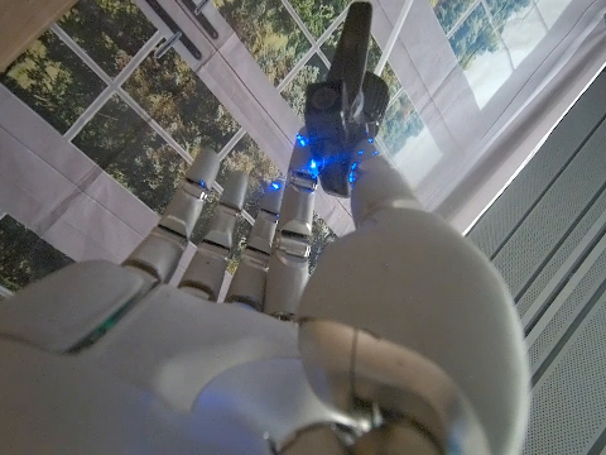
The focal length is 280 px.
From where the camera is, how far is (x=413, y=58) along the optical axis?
0.667 meters

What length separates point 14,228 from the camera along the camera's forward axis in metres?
0.445

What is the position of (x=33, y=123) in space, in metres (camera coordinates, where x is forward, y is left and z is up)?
(0.430, 0.432, 0.154)

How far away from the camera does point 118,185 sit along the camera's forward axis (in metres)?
0.491

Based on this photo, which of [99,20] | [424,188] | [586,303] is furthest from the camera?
[586,303]

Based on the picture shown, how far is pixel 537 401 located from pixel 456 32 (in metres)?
1.147

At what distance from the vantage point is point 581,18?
0.832m

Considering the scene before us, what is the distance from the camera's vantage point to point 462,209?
0.795 metres

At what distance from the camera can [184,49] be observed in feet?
1.619

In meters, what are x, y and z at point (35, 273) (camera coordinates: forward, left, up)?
(0.470, 0.475, -0.076)

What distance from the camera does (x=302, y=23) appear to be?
1.851 ft

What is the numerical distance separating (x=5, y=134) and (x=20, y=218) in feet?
0.404

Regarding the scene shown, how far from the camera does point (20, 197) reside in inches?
17.35

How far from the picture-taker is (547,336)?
44.60 inches

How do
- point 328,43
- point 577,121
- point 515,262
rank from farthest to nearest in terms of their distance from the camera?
point 577,121
point 515,262
point 328,43

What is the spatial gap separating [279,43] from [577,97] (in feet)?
2.951

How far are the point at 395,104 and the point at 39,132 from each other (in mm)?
691

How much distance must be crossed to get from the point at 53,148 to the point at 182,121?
0.689 feet

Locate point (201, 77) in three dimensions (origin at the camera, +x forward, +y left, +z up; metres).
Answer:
(0.512, 0.187, 0.252)

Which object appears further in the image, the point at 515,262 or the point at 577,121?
the point at 577,121

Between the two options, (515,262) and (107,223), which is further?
(515,262)

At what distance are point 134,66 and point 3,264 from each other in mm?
386

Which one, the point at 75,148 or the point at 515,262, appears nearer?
the point at 75,148
